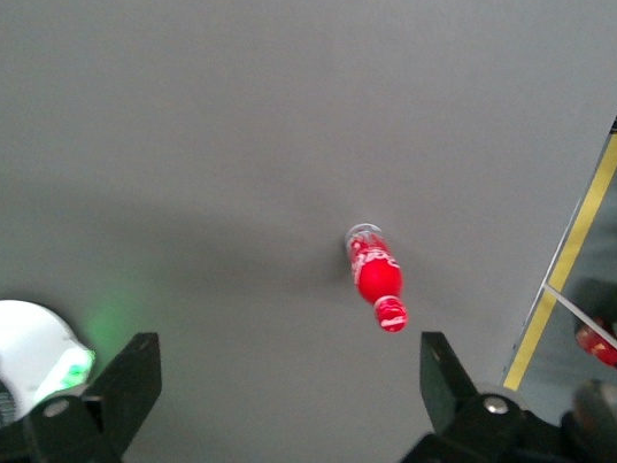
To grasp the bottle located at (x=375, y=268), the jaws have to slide right.
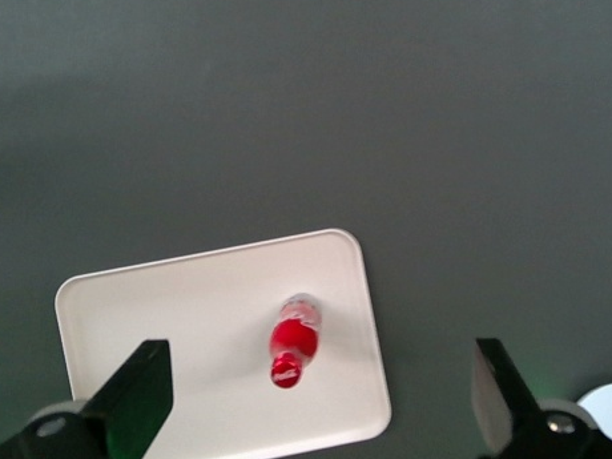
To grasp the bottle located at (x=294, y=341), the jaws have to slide left.
